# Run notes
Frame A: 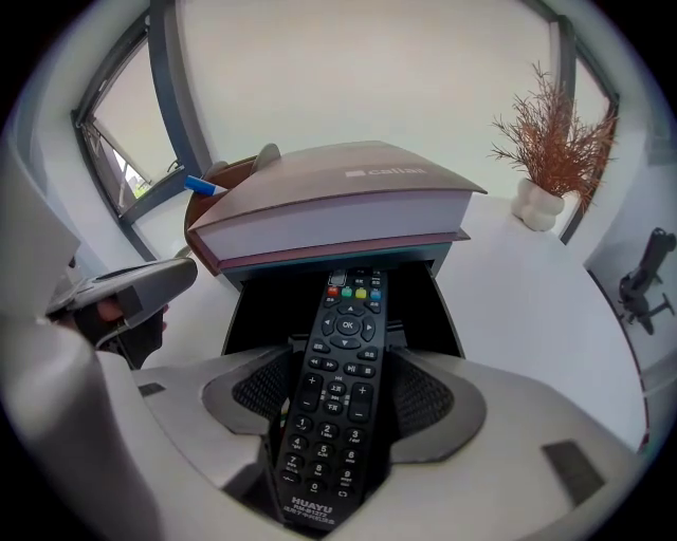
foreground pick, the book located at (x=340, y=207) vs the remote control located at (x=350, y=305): The book
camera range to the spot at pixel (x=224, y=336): 13 centimetres
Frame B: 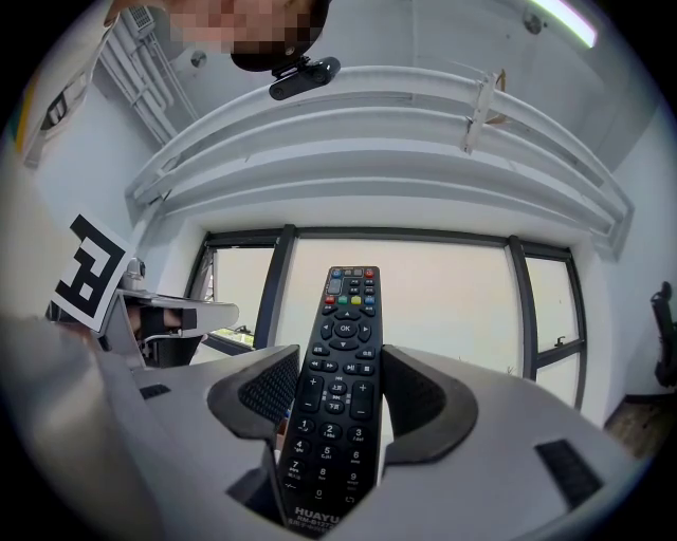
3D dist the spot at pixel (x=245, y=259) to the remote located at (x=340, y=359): 141 centimetres
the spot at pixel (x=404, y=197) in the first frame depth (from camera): 7 centimetres
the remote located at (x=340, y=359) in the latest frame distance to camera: 10 centimetres
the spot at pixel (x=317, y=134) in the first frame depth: 45 centimetres
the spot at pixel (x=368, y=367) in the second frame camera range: 10 centimetres
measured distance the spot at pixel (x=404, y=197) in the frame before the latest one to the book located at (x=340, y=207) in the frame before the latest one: 3 centimetres
